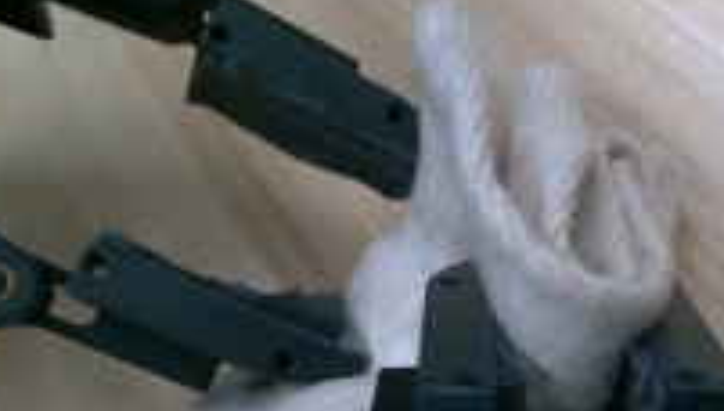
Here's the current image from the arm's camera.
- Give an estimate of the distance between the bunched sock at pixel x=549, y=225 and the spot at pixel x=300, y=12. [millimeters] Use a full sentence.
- The actual distance between the bunched sock at pixel x=549, y=225 and the spot at pixel x=300, y=12 is close to 130 mm.
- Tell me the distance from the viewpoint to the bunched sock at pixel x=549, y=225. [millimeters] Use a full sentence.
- In camera coordinates, the bunched sock at pixel x=549, y=225 has a depth of 85 mm.
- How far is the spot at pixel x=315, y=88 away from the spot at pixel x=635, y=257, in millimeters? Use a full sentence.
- The straight-line distance between the spot at pixel x=315, y=88 and the spot at pixel x=635, y=257 is 57 mm.
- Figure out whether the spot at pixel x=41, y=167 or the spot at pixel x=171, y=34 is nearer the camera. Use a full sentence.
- Of the spot at pixel x=171, y=34 and the spot at pixel x=41, y=167, the camera is closer to the spot at pixel x=171, y=34.
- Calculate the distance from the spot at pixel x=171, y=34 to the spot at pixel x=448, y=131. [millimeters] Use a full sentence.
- The distance separating the spot at pixel x=171, y=34 and the spot at pixel x=448, y=131 is roughly 53 mm.
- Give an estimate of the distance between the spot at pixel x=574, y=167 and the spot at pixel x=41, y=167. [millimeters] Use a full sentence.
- In the real scene, the spot at pixel x=574, y=167 and the spot at pixel x=41, y=167 are separated by 192 mm, point to point.
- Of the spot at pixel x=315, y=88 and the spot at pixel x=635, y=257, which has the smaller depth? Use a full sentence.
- Of the spot at pixel x=315, y=88 and the spot at pixel x=635, y=257, the one in front from the camera's view is the spot at pixel x=635, y=257.
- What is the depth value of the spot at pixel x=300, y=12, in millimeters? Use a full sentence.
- The distance from the camera to the spot at pixel x=300, y=12 is 200 mm.
